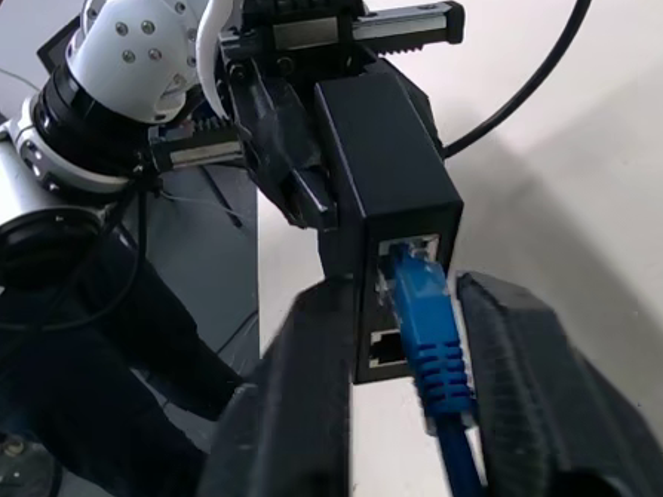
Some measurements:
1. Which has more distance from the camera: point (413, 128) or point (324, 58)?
point (324, 58)
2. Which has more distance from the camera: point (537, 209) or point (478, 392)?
point (537, 209)
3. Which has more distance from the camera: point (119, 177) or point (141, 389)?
point (141, 389)
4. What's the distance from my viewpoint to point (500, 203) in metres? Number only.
0.273
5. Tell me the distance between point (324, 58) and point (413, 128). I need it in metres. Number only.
0.062
